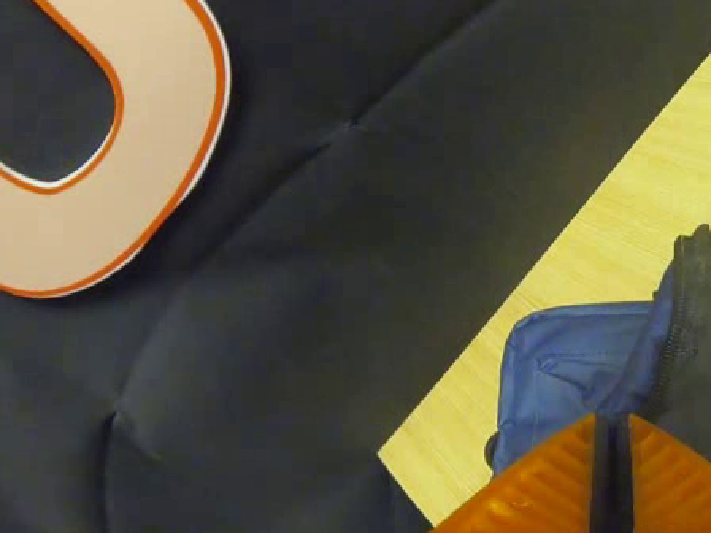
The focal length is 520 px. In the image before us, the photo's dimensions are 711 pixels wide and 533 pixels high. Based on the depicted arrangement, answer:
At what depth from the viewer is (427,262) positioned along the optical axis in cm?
47.5

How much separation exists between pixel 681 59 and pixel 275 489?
2.510 feet

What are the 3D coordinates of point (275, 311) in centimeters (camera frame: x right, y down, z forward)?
(-6.8, 4.1, 41.4)

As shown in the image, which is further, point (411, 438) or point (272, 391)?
point (411, 438)

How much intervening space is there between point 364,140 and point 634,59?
0.341 meters

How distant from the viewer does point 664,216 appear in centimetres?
47.7

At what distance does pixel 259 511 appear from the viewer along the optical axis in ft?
1.628

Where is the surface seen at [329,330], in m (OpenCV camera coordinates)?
(-0.026, 0.064, 0.457)

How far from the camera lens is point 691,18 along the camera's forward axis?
455 millimetres

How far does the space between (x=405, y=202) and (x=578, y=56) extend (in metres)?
0.233

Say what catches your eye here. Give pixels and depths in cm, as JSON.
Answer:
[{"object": "blue schoolbag", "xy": [565, 370], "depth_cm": 37.2}]

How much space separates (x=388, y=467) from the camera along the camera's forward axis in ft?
2.020

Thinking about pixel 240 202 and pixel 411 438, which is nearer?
pixel 240 202

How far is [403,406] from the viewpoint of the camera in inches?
23.01

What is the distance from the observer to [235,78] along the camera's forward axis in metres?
0.293

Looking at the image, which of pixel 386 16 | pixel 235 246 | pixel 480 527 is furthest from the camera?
pixel 235 246

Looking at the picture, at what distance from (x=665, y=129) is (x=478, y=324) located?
36.6 centimetres

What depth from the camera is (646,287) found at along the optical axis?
1.508ft
